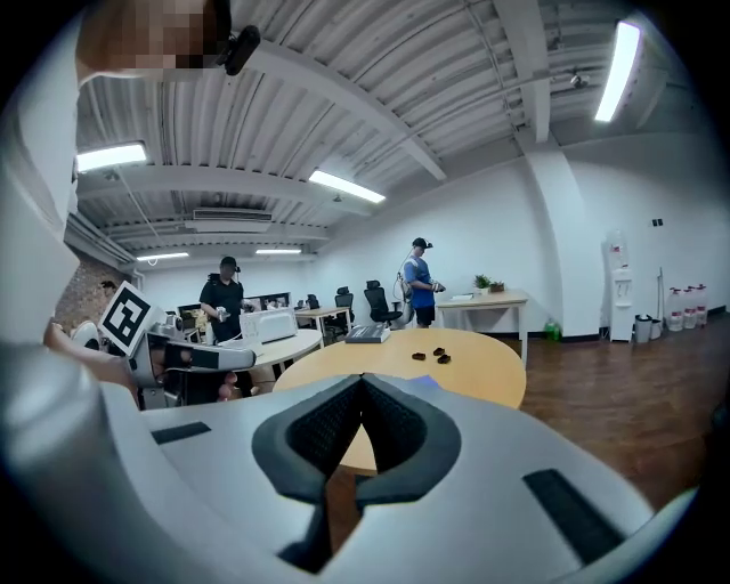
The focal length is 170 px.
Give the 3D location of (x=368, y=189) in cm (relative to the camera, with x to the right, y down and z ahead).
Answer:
(8.7, -133.4, 213.5)

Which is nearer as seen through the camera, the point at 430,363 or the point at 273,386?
the point at 430,363

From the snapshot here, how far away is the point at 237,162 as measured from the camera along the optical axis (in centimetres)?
169.9

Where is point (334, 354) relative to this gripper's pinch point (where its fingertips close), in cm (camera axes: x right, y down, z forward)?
(-14.5, 30.4, 79.3)

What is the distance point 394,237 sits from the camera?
339.4 centimetres

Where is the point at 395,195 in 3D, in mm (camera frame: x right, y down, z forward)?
(648, -1853, 3149)

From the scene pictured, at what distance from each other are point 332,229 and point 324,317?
97.44 inches

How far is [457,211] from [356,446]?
307.3cm

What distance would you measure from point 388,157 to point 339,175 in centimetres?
84.0

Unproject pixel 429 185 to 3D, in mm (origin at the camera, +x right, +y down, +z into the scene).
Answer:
(1164, -1804, 2630)

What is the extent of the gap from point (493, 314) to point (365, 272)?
2779 millimetres

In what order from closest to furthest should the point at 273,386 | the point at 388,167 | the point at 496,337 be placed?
the point at 273,386 → the point at 496,337 → the point at 388,167

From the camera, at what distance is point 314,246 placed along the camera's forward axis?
221.70 inches

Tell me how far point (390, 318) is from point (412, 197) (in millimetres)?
2309

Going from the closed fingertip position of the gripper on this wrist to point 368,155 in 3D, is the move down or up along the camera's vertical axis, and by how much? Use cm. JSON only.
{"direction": "up", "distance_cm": 202.0}

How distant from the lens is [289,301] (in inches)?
211.13

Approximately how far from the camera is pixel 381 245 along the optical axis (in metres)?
3.648

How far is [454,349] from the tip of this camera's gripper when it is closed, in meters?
0.747

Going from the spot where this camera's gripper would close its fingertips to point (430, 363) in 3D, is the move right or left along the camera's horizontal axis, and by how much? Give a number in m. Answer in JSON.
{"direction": "right", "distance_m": 0.274}

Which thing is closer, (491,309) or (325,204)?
(491,309)

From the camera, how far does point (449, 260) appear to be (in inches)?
105.04

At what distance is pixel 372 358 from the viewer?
771mm

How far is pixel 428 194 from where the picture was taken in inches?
107.00

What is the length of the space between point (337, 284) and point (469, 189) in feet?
12.921

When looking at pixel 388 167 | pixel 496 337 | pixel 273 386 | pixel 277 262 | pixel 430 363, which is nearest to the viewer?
pixel 430 363

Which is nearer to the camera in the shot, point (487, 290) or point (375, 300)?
point (487, 290)

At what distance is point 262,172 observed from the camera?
2035mm
